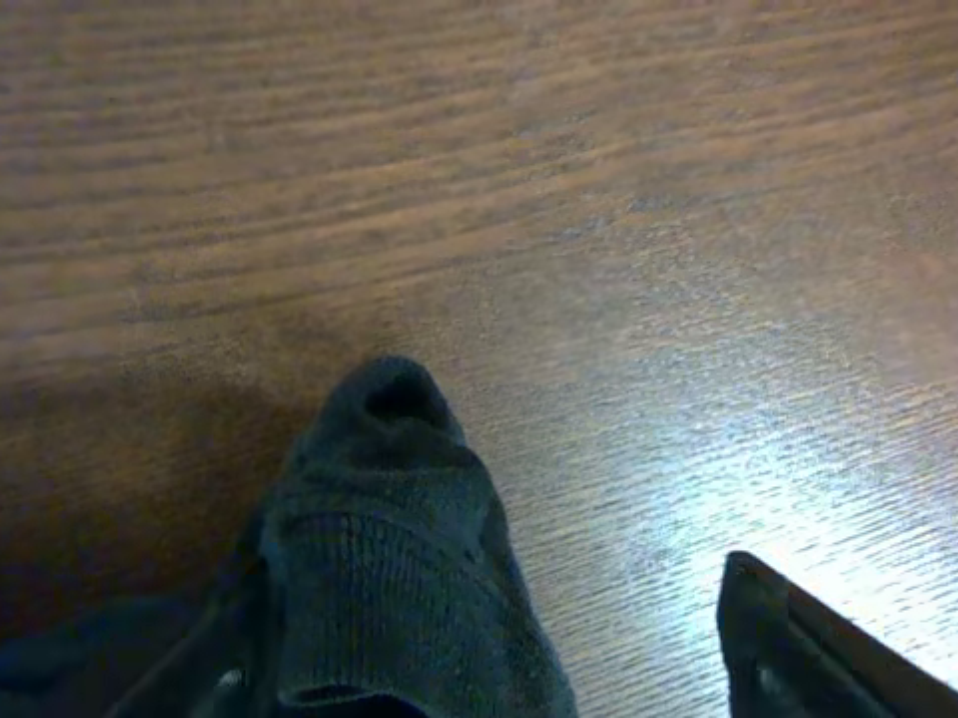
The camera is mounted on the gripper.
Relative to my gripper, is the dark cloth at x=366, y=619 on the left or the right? left
